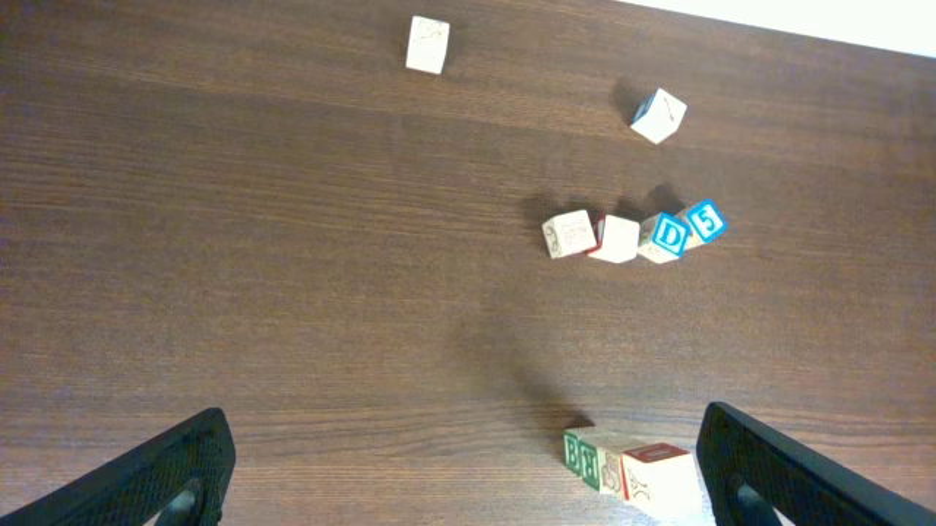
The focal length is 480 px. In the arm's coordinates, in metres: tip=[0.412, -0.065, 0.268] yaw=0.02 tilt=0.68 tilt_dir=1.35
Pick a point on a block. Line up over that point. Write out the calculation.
Block: pixel (661, 111)
Spot straight below the gripper: (397, 379)
Gap right in the image: about 0.220 m
Gap up in the image: about 0.230 m
Image right, in the arm's axes = (cos(yaw), sin(yaw)) = (cos(0.02), sin(0.02)) = (1.000, 0.020)
Image up, in the arm's axes = (-sin(yaw), cos(yaw)) = (-0.020, 1.000)
Move = gap right * image right + gap up * image up = 0.220 * (1.000, 0.020) + 0.230 * (-0.020, 1.000) = (0.215, 0.234) m
Target = tip + move = (0.412, -0.065) + (0.215, 0.234) = (0.627, 0.169) m
Distance to move = sqrt(0.215^2 + 0.234^2) = 0.318 m
Lined up to begin with (within 0.02 m)? 0.318 >= 0.02, so no
